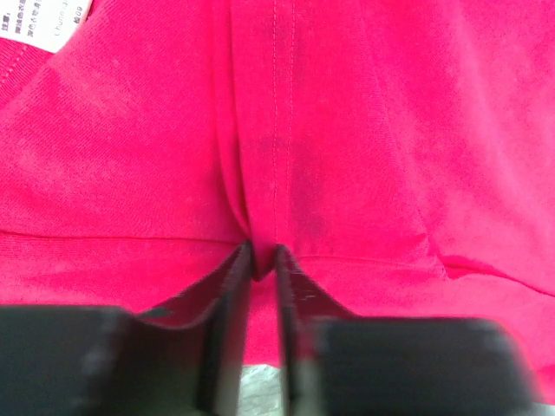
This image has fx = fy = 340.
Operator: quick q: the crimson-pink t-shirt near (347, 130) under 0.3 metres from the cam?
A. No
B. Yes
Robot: B
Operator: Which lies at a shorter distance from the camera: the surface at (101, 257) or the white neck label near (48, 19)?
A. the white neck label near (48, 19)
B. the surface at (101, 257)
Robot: A
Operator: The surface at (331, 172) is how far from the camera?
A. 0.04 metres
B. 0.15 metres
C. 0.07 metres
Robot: B
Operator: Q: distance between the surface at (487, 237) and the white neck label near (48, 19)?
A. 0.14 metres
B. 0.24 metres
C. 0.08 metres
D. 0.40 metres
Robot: B
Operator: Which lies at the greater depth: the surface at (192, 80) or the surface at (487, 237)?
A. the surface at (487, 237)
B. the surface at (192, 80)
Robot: A
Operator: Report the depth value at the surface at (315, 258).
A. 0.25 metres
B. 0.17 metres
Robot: B
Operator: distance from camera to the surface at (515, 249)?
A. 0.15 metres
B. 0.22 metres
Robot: B
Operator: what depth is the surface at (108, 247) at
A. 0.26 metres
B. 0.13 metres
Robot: B
